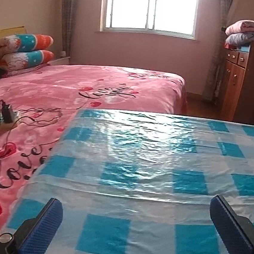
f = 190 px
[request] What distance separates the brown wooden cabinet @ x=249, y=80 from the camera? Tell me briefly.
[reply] Depth: 124.2 cm.
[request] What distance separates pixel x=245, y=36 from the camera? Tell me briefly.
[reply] Depth: 112.4 cm.
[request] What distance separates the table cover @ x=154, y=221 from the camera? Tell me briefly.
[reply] Depth: 20.6 cm.
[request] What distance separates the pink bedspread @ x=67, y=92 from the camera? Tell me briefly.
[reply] Depth: 93.4 cm.
